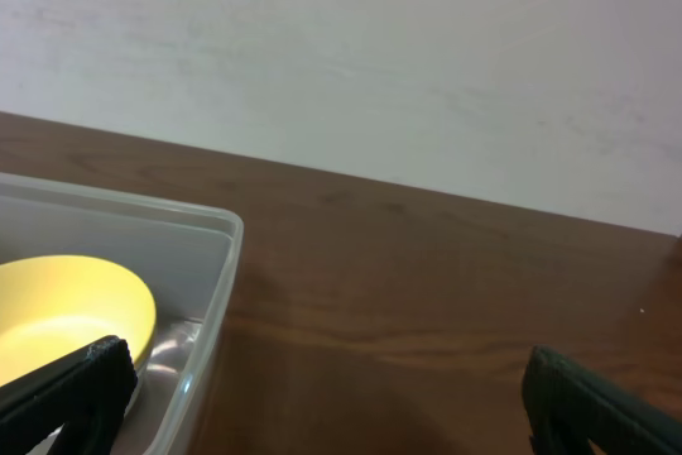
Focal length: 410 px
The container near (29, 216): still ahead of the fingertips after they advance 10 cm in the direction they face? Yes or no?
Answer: Yes.
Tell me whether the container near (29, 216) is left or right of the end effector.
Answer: left
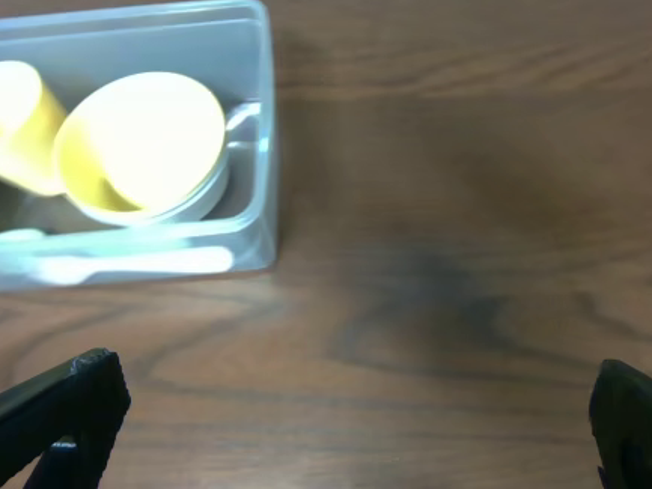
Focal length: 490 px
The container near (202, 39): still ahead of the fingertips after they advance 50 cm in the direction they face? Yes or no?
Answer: No.
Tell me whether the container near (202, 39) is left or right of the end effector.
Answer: left
